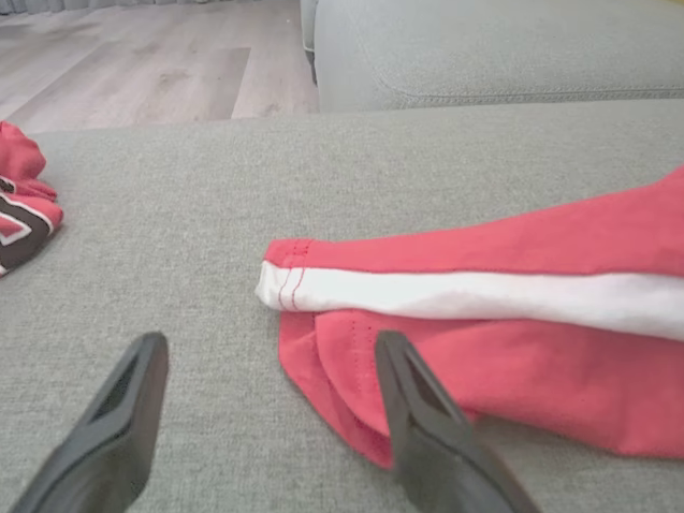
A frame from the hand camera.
Camera-wise, the spot at x=318, y=503 or the spot at x=413, y=449, which is closer? The spot at x=413, y=449.
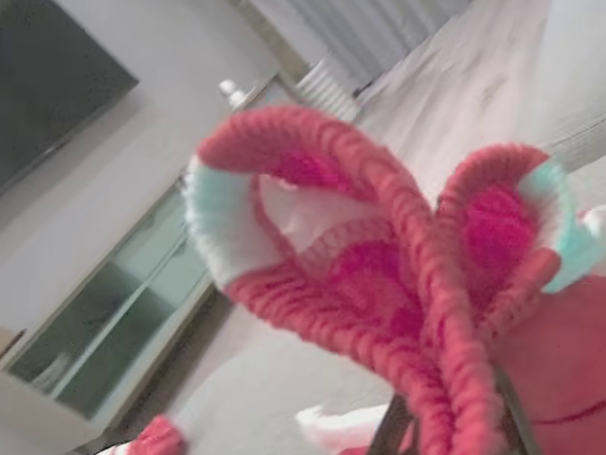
Camera-wise, the spot at x=166, y=85 or the spot at x=199, y=355, which is closer? The spot at x=199, y=355.
